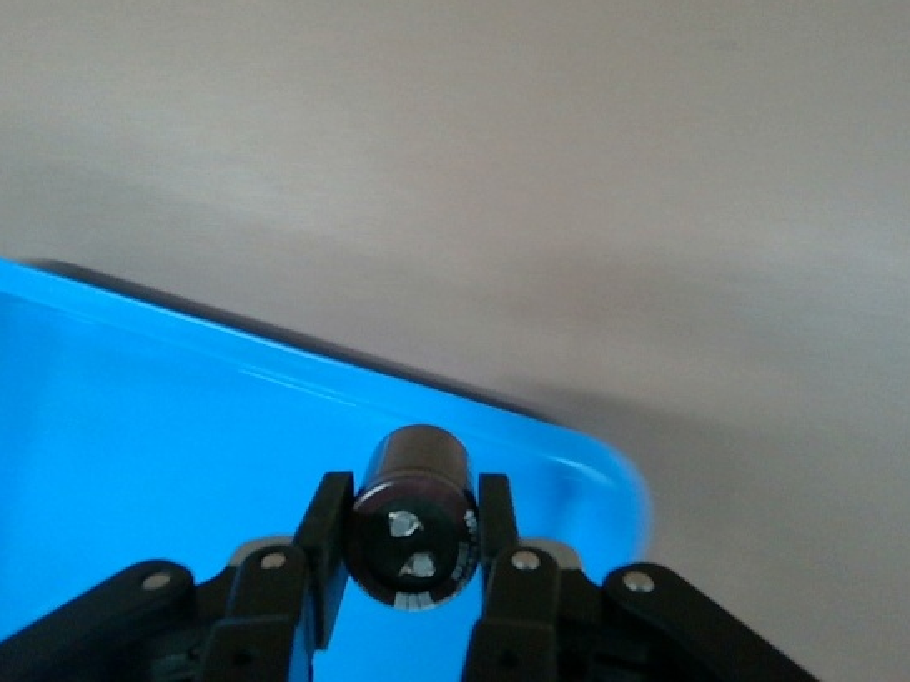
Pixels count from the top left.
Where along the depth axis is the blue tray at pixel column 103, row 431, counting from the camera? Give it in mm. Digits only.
310

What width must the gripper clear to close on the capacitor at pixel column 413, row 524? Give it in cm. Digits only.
2.7

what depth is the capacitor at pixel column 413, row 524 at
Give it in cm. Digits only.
13.8

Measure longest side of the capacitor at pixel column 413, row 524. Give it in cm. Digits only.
4.6

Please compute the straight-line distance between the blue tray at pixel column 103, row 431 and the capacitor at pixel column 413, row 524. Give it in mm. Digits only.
236

